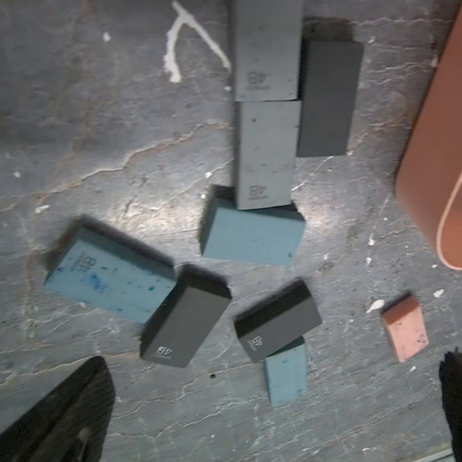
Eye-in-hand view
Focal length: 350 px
The span of the blue eraser near [100, 274] from edge to edge is three centimetres.
